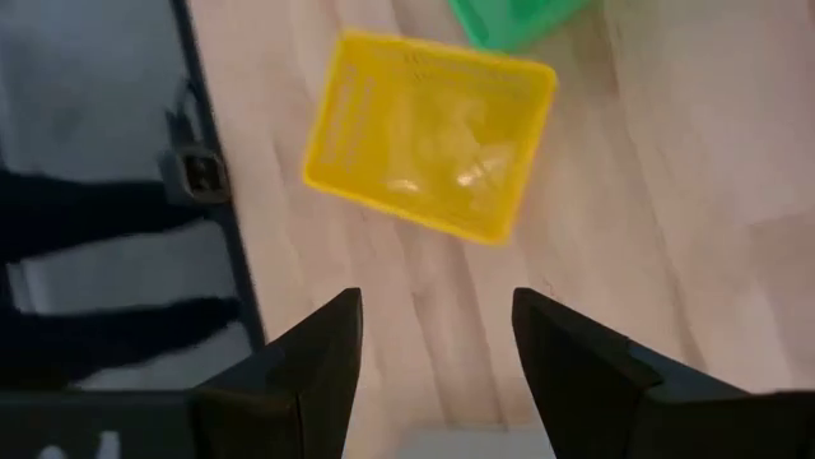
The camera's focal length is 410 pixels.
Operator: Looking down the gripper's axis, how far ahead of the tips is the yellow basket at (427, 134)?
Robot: 23.5 cm
